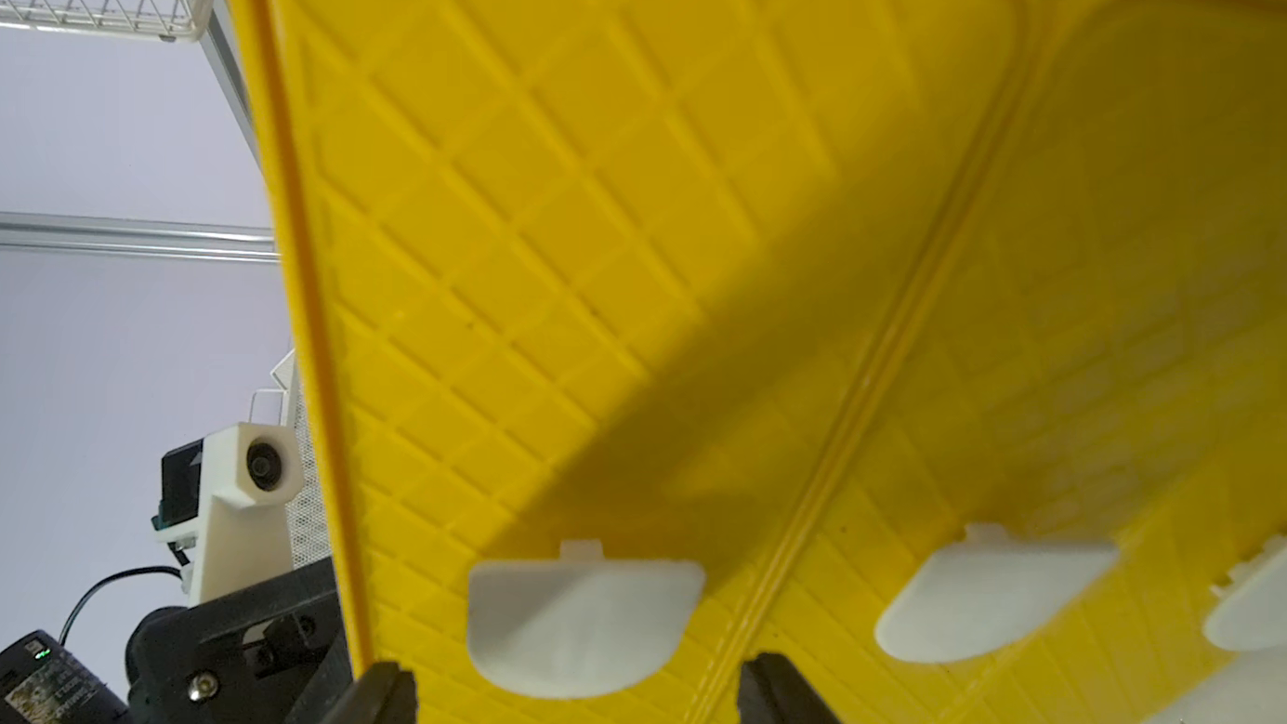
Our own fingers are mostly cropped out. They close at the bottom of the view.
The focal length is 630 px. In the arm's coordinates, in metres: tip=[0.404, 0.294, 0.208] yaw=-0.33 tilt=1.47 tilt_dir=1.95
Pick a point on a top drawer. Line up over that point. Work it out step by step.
Top drawer: at (605, 223)
Where the gripper would land: (575, 690)
Gap right in the picture ≈ 0.054 m
Gap up in the picture ≈ 0.043 m
Picture right, in the arm's axes = (cos(yaw), sin(yaw)) = (cos(-0.33), sin(-0.33)) = (0.946, -0.324)
Picture up, in the arm's axes = (-sin(yaw), cos(yaw)) = (0.324, 0.946)
Move = gap right × picture right + gap up × picture up = 0.054 × (0.946, -0.324) + 0.043 × (0.324, 0.946) = (0.065, 0.023) m
New position = tip + move = (0.404, 0.294) + (0.065, 0.023) = (0.469, 0.317) m
Length of the move = √(0.065² + 0.023²) = 0.069 m
Lined up before moving (within 0.02 m)? 0.069 ≥ 0.02, so no
